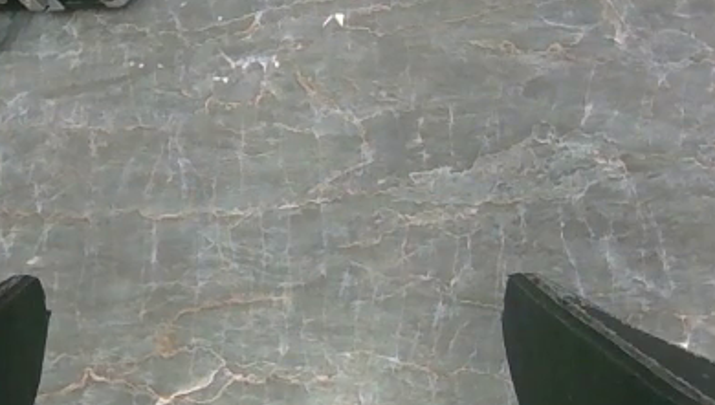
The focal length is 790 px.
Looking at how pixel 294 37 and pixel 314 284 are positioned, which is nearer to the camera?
pixel 314 284

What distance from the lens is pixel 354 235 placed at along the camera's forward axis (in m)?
0.386

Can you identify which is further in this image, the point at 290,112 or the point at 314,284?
the point at 290,112

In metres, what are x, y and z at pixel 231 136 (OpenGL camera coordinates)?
(-0.069, 0.036, -0.427)

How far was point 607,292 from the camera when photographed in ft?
1.130

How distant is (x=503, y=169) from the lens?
1.235ft

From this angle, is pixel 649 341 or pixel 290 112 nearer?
pixel 649 341

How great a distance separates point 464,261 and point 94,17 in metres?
0.287

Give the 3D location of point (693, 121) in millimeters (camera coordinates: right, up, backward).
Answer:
(145, 35, -360)

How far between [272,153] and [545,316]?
0.977 feet

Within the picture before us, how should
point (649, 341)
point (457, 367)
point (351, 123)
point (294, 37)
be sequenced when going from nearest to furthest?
point (649, 341) < point (457, 367) < point (351, 123) < point (294, 37)

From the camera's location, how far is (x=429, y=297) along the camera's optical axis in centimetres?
36.5

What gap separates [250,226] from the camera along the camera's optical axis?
15.92 inches

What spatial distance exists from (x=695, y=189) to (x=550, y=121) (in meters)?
0.068

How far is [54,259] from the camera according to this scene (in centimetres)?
43.3

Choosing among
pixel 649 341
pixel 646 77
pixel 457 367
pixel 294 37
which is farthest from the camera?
pixel 294 37

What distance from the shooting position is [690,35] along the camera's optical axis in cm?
37.4

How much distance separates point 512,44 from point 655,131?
0.080m

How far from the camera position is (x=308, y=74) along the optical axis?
0.426 meters

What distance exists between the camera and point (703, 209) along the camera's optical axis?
345 millimetres

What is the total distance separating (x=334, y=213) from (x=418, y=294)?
6.0 centimetres

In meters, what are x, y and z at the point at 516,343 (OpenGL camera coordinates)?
(0.028, -0.026, -0.147)

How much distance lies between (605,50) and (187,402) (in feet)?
0.854
